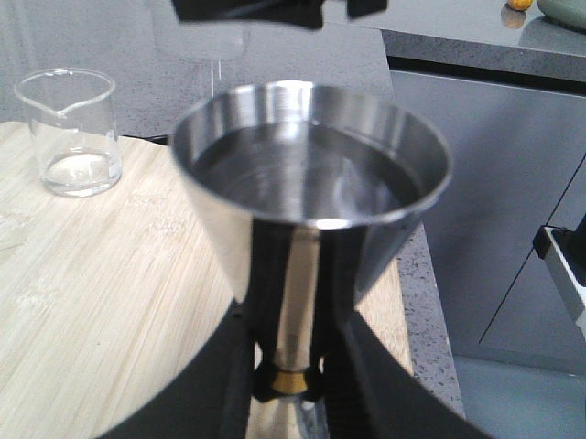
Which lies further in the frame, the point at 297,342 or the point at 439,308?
the point at 439,308

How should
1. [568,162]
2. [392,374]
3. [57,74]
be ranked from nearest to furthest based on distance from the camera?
[392,374] → [57,74] → [568,162]

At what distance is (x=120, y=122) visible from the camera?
38.5 centimetres

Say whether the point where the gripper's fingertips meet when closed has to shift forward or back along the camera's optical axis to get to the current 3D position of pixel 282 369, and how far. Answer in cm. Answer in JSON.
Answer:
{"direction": "back", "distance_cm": 3.5}

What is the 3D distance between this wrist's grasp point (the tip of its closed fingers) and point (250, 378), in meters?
0.040

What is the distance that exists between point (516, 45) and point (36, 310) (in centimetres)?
73.8

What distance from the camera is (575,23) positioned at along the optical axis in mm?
800

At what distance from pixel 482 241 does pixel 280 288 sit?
942mm

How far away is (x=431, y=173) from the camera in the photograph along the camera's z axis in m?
0.090

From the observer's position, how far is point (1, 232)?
0.783 ft

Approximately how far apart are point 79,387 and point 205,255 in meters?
0.085

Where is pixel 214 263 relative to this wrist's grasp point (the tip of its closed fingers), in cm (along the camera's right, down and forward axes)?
(-4.1, 0.0, 12.0)

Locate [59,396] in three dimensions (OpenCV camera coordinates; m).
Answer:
(-0.088, 0.074, 0.172)

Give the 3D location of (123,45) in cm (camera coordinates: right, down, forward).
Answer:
(-19.9, -18.2, 53.3)

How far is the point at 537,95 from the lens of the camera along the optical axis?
0.736m

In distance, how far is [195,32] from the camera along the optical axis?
0.597 metres

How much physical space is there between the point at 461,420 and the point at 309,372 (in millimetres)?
30

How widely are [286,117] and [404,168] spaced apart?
2.9 centimetres

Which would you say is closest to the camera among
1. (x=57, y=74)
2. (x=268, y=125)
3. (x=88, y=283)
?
(x=268, y=125)

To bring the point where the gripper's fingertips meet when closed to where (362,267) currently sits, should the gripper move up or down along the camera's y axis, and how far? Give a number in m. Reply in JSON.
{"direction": "up", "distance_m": 0.022}

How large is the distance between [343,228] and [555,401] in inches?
53.97

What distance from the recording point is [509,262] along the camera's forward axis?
95.7 centimetres

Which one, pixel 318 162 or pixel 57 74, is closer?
pixel 318 162

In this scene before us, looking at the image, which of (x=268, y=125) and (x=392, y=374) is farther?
(x=268, y=125)

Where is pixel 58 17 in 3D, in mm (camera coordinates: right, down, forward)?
(-303, -236, 587)

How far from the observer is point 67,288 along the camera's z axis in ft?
0.701

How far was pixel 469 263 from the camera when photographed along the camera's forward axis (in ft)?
3.193
